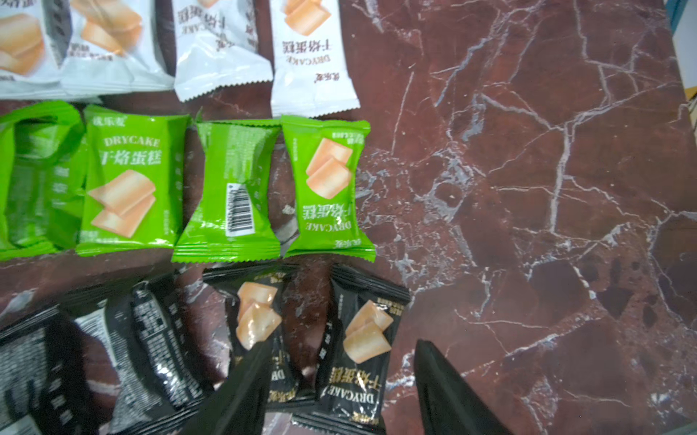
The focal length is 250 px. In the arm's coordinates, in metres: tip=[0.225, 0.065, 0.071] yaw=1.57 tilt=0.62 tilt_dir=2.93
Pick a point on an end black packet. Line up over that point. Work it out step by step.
End black packet: at (362, 347)
Going straight down, the gripper lands at: (330, 317)
Error right in the picture ≈ 0.018 m
Error up in the picture ≈ -0.015 m
Picture right, in the arm's axes = (cos(yaw), sin(yaw)) = (cos(1.57), sin(1.57)) = (0.001, 1.000)
Picture up, in the arm's axes = (-sin(yaw), cos(yaw)) = (-1.000, 0.001)
Move = error right · picture right + error up · picture up = 0.018 · (0.001, 1.000) + (-0.015) · (-1.000, 0.001) = (0.015, 0.018) m
New position = tip + move = (0.225, 0.065) + (0.015, 0.018) = (0.240, 0.083) m
Length of the move = √(0.015² + 0.018²) = 0.023 m
Lined up already (within 0.02 m)? 0.023 ≥ 0.02, so no
